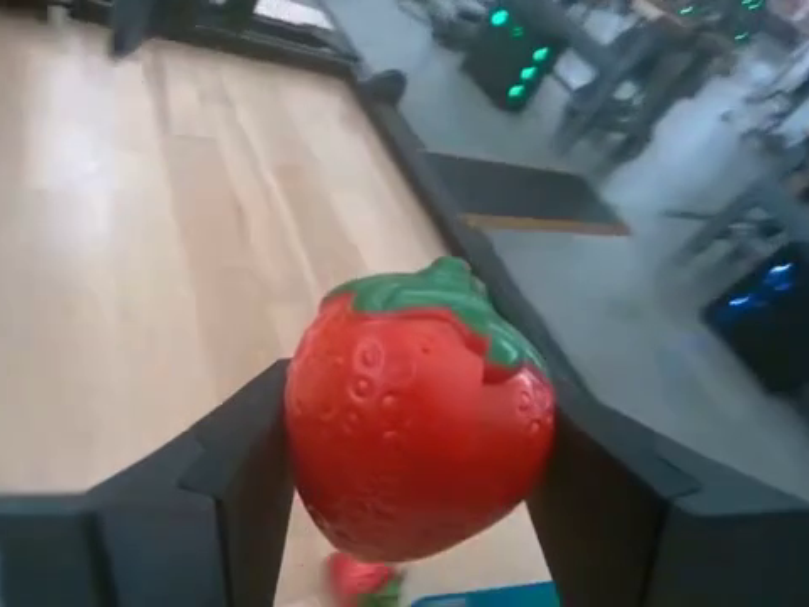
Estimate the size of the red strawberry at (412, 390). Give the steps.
True size ≈ 4.3 cm
Edge pixels: (383, 275), (453, 545)
Apparent size = √((453 − 383)² + (545 − 275)²) = 279 px
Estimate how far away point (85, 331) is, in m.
0.313
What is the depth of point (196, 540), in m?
0.049
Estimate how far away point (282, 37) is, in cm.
64.0
